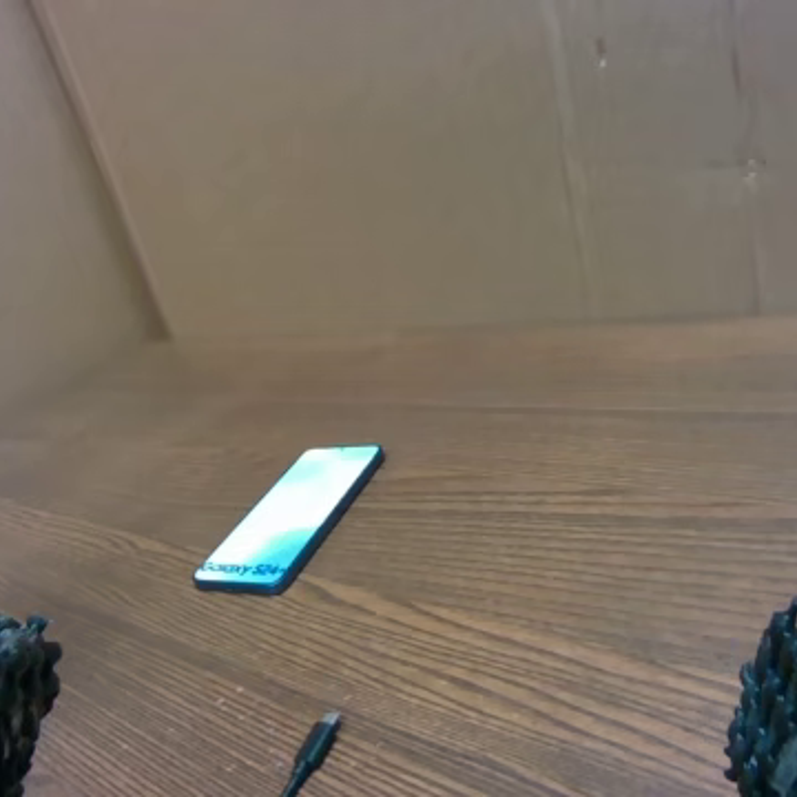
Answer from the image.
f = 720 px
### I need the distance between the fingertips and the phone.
15.2 inches.

